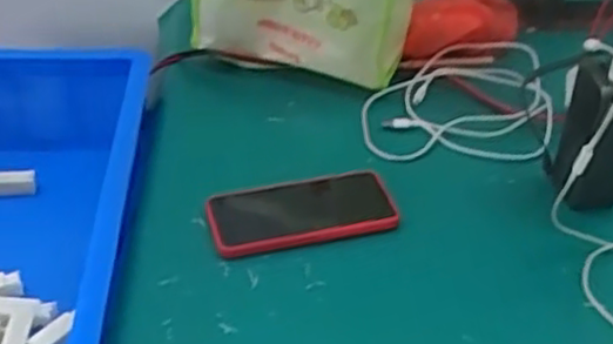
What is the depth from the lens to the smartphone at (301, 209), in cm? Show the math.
Edge pixels: (209, 230), (391, 198)
Physical span parallel to the image plane ≈ 17.3 cm
Span in the image = sqrt((391 - 209)^2 + (230 - 198)^2) = 185 px
Focal length ≈ 820 px
Distance = focal length * physical span / span in the image = 820 * 17.3 / 185 = 76.7 cm
